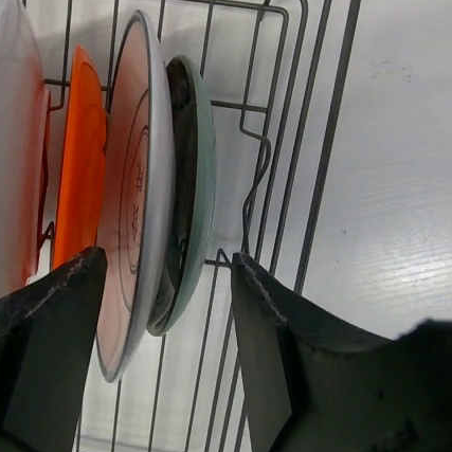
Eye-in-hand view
Input: If the orange plate located at column 79, row 201 were slid straight up to the top edge of the photo, would it still be in the right half?
Output: no
Input: The orange plate located at column 79, row 201 sits toward which compass direction, west or east, if this photo was taken with the camera level and looking south?
Output: east
